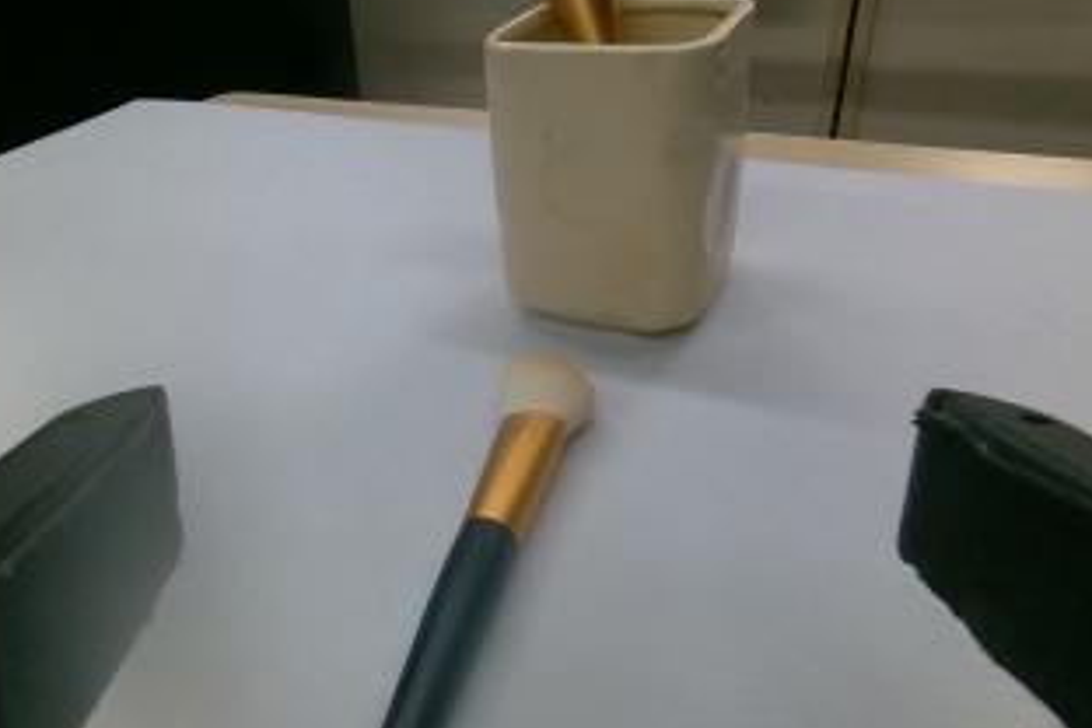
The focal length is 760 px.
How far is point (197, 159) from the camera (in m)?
0.532
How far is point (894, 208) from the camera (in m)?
0.362
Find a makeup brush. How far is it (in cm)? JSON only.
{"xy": [544, 386], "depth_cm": 24.5}
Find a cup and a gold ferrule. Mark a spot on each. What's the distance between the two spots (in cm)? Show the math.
Cup: at (614, 113), depth ≈ 24.4 cm
Gold ferrule: at (523, 460), depth ≈ 22.5 cm
Offset in the image plane ≈ 11.3 cm
Depth offset = 24.4 - 22.5 = 1.9 cm
Distance = √(offset in the image plane² + depth offset²) = √(11.3² + 1.9²) = 11.5 cm
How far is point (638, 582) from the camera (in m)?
0.203
